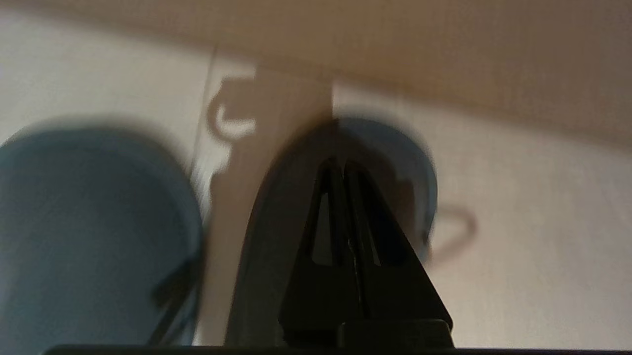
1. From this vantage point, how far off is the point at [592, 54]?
Roughly 22.2 cm from the viewpoint.
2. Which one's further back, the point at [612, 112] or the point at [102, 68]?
The point at [612, 112] is deeper.
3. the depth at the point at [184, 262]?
It's roughly 16.3 cm from the lens.
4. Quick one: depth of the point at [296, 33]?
It's 18.3 cm away.
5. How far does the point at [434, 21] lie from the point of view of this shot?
The point at [434, 21] sits about 19.9 cm away.
